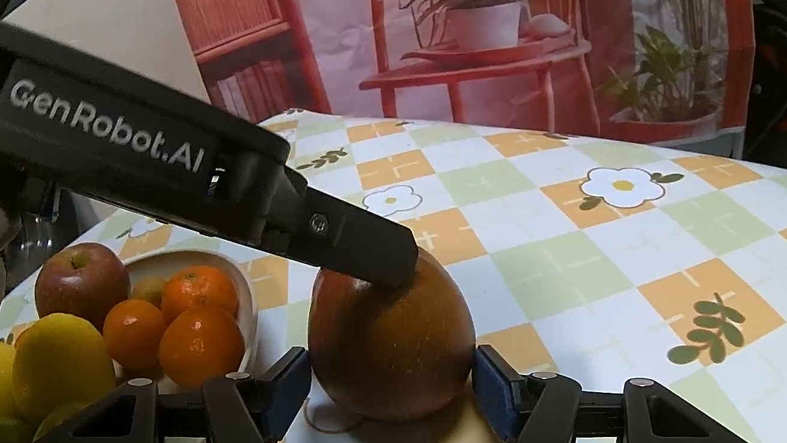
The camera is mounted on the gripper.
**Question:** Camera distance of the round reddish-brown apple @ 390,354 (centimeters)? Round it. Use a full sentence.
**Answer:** The round reddish-brown apple @ 390,354 is at a depth of 13 cm.

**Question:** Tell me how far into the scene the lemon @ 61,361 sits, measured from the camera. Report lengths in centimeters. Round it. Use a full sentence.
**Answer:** Seen from the camera, the lemon @ 61,361 lies at a depth of 15 cm.

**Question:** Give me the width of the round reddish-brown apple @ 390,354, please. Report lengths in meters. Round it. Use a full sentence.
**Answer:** The true width of the round reddish-brown apple @ 390,354 is 0.05 m.

